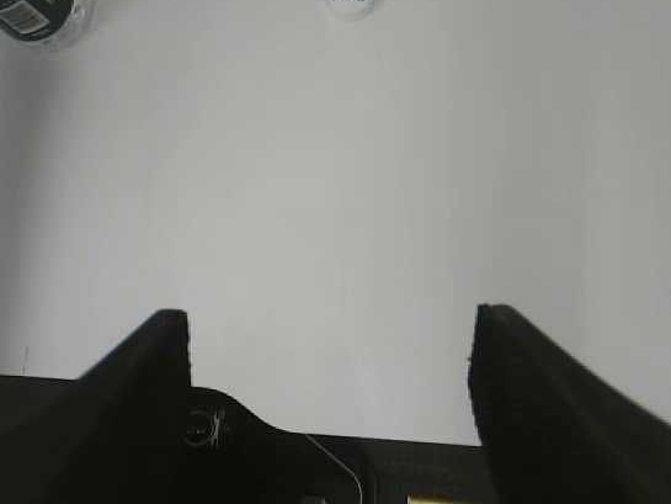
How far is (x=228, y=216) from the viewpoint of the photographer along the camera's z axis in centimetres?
41.5

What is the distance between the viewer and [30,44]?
40.1cm

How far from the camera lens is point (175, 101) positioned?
1.390 ft

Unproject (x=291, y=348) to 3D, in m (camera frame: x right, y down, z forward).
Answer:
(-0.029, 0.063, 0.403)

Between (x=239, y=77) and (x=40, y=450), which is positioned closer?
(x=40, y=450)

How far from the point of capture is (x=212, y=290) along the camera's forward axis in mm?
411

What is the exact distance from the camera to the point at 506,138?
1.321ft

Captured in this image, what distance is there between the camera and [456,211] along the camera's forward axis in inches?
15.82

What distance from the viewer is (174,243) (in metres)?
0.416

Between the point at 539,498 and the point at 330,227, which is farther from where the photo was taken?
the point at 330,227

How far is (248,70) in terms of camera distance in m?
0.422

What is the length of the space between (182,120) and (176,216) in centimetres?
6.8

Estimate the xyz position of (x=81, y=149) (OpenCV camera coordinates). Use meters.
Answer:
(-0.178, -0.072, 0.424)

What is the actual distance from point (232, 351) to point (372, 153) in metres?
0.163

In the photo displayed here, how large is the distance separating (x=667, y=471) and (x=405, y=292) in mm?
332

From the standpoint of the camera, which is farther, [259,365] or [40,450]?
[259,365]

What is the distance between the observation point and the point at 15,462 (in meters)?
0.071

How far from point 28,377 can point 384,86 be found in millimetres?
317

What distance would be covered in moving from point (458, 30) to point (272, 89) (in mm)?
135

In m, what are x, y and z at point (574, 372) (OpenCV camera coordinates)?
(0.036, 0.018, 0.092)

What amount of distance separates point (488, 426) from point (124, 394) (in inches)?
2.50
